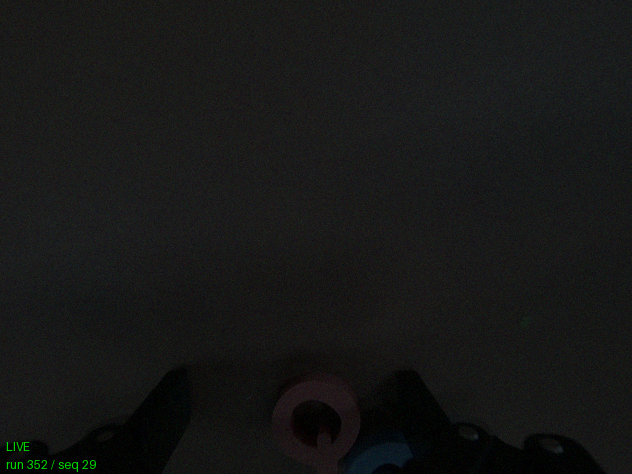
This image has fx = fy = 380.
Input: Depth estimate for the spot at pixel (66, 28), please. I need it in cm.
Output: 14.0
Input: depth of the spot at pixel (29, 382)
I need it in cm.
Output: 15.1
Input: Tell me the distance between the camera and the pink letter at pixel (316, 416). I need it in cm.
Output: 14.7
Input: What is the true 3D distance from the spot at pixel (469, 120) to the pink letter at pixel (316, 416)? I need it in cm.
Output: 12.5
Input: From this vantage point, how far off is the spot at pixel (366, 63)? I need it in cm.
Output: 13.7
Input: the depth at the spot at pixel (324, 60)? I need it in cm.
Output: 13.8
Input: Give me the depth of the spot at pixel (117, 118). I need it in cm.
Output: 14.2
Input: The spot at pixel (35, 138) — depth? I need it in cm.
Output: 14.4
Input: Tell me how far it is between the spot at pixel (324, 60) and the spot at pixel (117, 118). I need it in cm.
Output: 8.0
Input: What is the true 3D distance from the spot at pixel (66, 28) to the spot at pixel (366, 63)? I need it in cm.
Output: 11.2
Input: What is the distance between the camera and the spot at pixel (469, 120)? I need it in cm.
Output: 13.7
